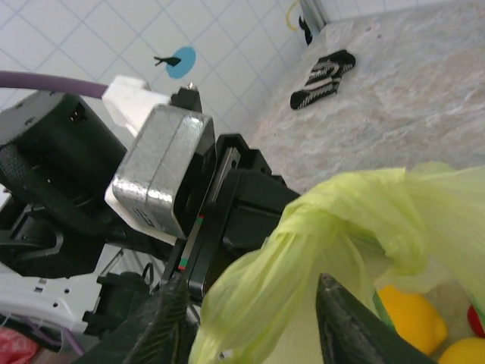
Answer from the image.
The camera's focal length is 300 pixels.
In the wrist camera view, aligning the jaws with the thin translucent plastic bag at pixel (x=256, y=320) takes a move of 2 millimetres to the right and 14 millimetres down.
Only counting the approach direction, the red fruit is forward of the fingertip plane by 111 millimetres.
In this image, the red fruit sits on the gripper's right.
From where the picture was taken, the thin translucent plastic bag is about 101 millimetres away.
